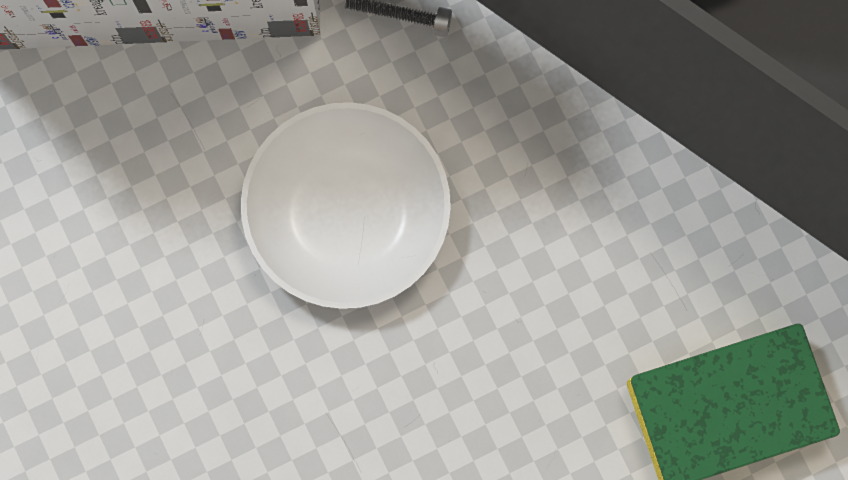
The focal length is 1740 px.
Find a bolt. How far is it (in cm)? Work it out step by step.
Position in the image: (419, 17)
Endpoints: (344, 2), (450, 23)
Size in pixels = √((450 − 344)² + (23 − 2)²) = 108 px
Physical size ≈ 5.7 cm
Depth = focal length × physical size / size in pixels = 1740 × 5.7 / 108 = 91.8 cm
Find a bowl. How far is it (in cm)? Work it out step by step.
Position in the image: (345, 205)
Endpoints: (252, 159), (437, 251)
Size in pixels = √((437 − 252)² + (251 − 159)²) = 207 px
Physical size ≈ 10.5 cm
Depth = focal length × physical size / size in pixels = 1740 × 10.5 / 207 = 88.3 cm
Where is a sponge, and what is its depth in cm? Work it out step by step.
Position in the image: (733, 406)
Endpoints: (643, 435), (821, 377)
Size in pixels = √((821 − 643)² + (435 − 377)²) = 187 px
Physical size ≈ 9.3 cm
Depth = focal length × physical size / size in pixels = 1740 × 9.3 / 187 = 86.5 cm
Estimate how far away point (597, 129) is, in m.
0.911
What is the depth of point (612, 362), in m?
0.891
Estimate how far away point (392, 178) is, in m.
0.902
